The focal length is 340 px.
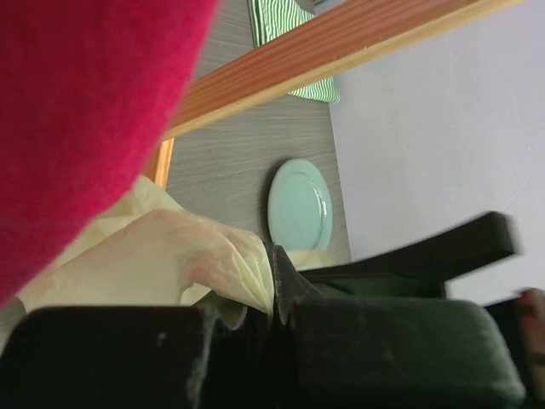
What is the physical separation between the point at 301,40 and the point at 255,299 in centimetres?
22.7

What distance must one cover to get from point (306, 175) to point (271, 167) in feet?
0.34

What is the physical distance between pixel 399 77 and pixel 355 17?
1.924 ft

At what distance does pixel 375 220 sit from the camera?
2.740ft

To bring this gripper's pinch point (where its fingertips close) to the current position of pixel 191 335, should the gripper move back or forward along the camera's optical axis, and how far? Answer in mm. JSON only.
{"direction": "back", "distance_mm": 115}

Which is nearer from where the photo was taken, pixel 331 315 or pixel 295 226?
pixel 331 315

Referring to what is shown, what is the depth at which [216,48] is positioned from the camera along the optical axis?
0.53 metres

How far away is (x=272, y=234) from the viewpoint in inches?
23.14

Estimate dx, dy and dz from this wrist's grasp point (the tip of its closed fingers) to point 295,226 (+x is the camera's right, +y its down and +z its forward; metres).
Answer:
(0.048, 0.021, 0.508)

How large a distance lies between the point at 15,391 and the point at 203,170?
1.577ft

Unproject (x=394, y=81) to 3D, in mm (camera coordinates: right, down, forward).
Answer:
(275, -283, 753)

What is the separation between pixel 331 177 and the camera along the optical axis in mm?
801

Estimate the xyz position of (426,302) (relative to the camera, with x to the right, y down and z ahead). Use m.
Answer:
(0.016, 0.010, 0.035)

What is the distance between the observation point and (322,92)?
2.513 feet

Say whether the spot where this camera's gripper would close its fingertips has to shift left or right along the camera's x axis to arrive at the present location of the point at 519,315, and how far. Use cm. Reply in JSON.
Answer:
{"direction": "right", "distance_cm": 12.5}

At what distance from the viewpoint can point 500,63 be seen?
2.074ft

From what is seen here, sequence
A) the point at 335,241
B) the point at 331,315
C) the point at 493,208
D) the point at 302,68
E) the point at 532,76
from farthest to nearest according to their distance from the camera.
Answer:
1. the point at 335,241
2. the point at 493,208
3. the point at 532,76
4. the point at 302,68
5. the point at 331,315

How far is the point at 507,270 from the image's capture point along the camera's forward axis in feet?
2.24

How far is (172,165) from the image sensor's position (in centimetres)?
45.8

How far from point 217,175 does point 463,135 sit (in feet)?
1.71

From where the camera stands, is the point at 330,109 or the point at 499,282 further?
the point at 330,109

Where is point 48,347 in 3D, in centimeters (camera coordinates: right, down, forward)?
(-2.2, 1.4, 3.2)

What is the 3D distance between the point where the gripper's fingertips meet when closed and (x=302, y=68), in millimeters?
160

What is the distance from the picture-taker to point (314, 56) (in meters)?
0.24

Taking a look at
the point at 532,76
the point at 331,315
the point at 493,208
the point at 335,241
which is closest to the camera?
the point at 331,315

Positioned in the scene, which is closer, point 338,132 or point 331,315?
point 331,315

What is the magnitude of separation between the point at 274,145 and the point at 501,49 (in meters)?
0.47
